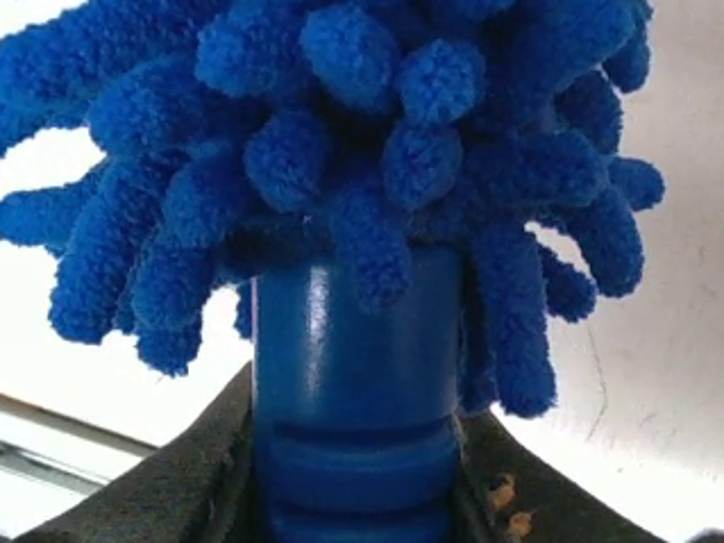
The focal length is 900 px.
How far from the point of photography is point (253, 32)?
3.17 inches

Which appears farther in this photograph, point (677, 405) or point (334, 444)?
point (677, 405)

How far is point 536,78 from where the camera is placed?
0.090 m

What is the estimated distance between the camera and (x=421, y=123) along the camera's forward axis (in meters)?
0.083

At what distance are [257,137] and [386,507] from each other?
4.1cm

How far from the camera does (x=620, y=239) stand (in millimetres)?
103

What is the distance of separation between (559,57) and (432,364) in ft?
0.113

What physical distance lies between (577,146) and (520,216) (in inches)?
0.40

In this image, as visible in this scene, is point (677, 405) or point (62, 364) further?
point (62, 364)

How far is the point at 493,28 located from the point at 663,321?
0.608ft

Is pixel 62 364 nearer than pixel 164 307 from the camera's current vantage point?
No

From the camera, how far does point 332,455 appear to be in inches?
3.76

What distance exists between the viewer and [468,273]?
102 millimetres

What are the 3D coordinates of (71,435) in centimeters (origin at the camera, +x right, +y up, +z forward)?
(-9.6, -5.4, 29.7)

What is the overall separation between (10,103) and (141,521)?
0.040m

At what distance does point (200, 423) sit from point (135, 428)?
0.187 m

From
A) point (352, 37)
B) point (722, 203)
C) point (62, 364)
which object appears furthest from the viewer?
point (62, 364)

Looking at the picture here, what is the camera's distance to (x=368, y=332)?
0.311 feet

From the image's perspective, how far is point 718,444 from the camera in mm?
253

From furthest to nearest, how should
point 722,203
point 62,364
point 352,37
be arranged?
point 62,364, point 722,203, point 352,37

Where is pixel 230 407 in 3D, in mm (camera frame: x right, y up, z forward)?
(-18, -18, 121)

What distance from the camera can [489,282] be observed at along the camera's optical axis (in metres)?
0.097

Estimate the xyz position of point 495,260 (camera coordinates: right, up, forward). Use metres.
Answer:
(0.014, 0.001, 0.097)
